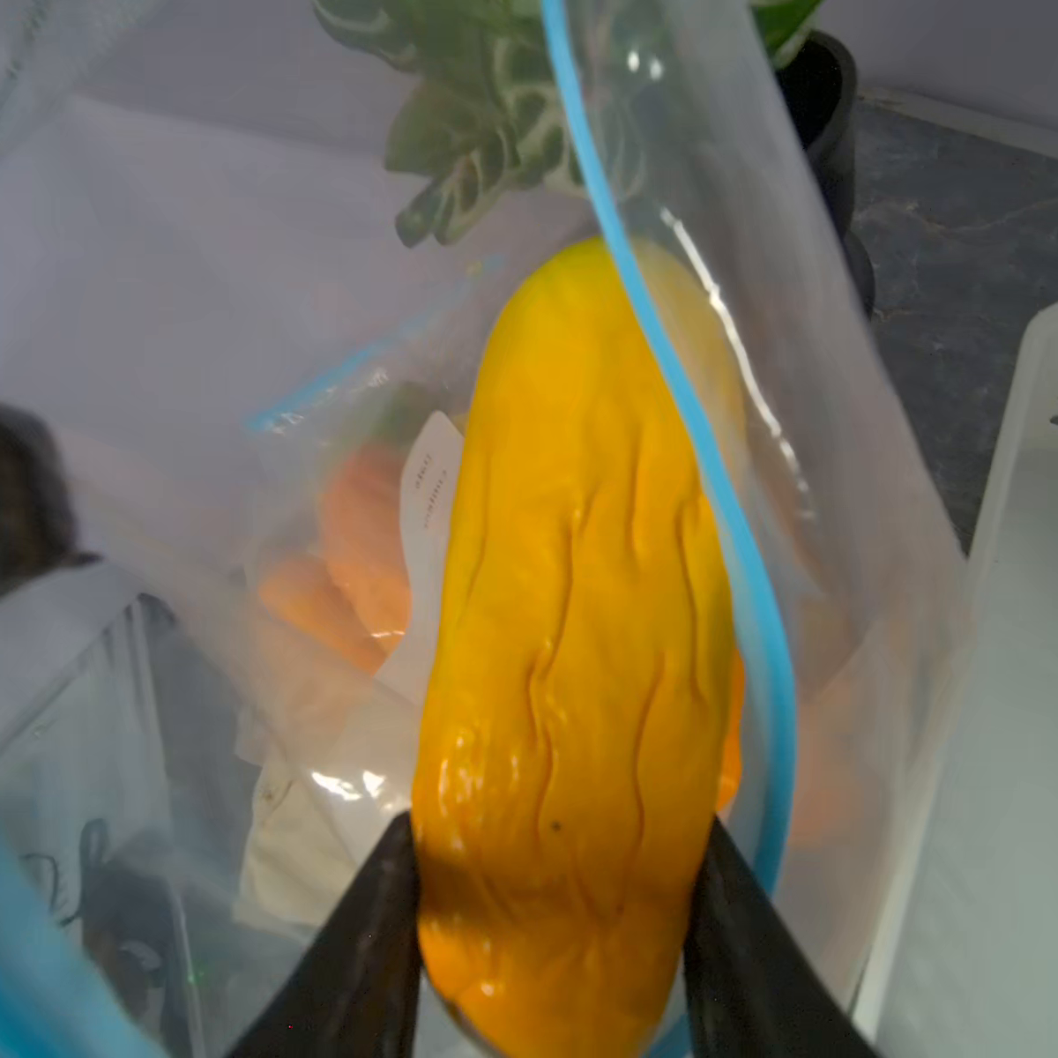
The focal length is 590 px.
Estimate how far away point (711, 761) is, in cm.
8.3
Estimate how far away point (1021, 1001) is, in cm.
21.4
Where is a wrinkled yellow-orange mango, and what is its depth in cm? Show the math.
Location: (581, 550)
Opposite edges: (440, 631), (741, 676)
Apparent size = sqrt((741 - 440)**2 + (676 - 631)**2) = 304 px
True size ~ 4.5 cm
Distance from the camera = focal length * true size / apparent size = 590 * 4.5 / 304 = 8.7 cm
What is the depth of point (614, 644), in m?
0.084
